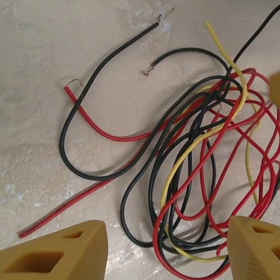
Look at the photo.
* **the surface at [251, 124] depth (from camera) (metres):** 0.282
* **distance camera to the surface at [45, 212] (metres):** 0.196
* **the surface at [105, 61] camera depth (metres):** 0.216
* **depth reading for the surface at [176, 109] (metres):** 0.244
* **range the surface at [114, 26] to the surface at [45, 212] (metres):** 0.149
* **the surface at [27, 9] distance to camera (metres):** 0.196
* **the surface at [68, 37] z-depth (metres):** 0.207
* **camera range to the surface at [114, 26] (metres):** 0.223
